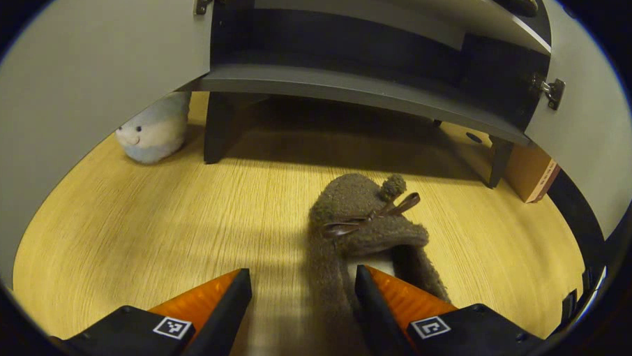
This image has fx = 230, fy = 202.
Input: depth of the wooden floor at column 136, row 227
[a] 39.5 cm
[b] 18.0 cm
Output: b
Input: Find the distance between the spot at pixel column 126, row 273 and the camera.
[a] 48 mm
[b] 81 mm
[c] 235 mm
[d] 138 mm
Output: d
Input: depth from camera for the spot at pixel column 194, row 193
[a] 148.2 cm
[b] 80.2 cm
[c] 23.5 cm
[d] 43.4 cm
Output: c
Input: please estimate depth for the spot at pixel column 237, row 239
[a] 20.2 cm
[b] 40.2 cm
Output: a
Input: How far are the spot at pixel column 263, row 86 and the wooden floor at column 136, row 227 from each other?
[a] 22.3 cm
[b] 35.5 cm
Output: a
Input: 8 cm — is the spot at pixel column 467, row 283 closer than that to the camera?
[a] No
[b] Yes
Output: a
